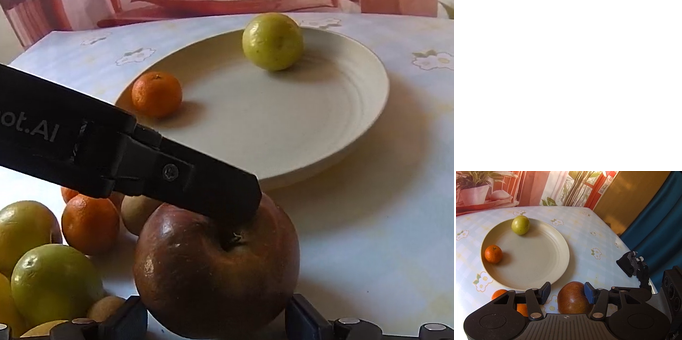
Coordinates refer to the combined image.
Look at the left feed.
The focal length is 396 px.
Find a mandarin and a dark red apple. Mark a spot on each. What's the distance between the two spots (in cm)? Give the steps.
Mandarin: at (91, 224), depth ≈ 20.5 cm
Dark red apple: at (216, 274), depth ≈ 11.7 cm
Offset in the image plane ≈ 6.8 cm
Depth offset = 20.5 - 11.7 = 8.8 cm
Straight-line distance = √(offset in the image plane² + depth offset²) = √(6.8² + 8.8²) = 11.1 cm
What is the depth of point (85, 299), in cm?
17.6
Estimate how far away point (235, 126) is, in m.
0.267
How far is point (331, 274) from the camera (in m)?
0.179
